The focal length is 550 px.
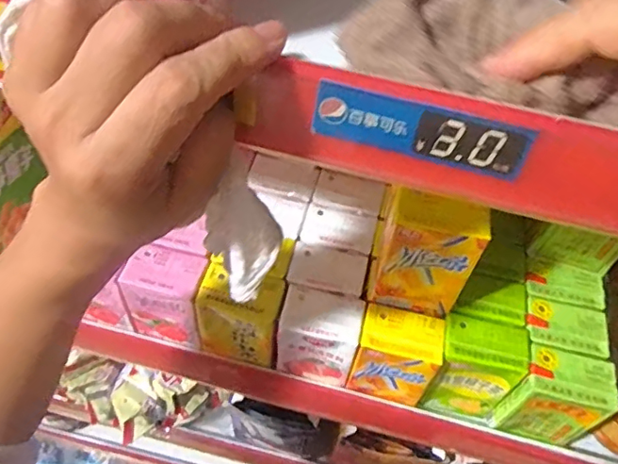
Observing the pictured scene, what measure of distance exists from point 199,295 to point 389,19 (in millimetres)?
288

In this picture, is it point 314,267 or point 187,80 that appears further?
point 314,267

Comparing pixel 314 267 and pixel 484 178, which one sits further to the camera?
pixel 314 267

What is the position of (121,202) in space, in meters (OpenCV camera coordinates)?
(-0.068, -0.011, 0.197)

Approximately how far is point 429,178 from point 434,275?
0.201 m

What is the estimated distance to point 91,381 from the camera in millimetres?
712

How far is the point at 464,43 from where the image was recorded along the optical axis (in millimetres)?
207

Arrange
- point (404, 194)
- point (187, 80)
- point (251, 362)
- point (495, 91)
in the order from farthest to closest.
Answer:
point (251, 362), point (404, 194), point (495, 91), point (187, 80)

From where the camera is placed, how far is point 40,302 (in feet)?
0.871

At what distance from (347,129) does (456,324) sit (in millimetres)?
269

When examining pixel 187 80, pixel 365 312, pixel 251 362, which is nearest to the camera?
pixel 187 80

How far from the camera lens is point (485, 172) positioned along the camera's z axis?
20.8cm

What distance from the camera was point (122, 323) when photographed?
0.499 m

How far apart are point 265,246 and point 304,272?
7.87 inches

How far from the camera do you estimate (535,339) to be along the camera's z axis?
43.5cm

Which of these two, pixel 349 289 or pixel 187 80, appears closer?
pixel 187 80

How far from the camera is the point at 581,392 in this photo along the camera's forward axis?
41.1 centimetres

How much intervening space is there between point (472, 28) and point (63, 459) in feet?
4.313

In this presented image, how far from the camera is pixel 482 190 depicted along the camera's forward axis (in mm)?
213

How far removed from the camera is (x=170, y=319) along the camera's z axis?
47.8 cm

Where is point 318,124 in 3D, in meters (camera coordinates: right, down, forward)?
(0.004, -0.042, 0.213)

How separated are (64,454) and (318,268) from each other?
3.443ft

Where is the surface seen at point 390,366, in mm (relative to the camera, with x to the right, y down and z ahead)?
(66, 109, 443)
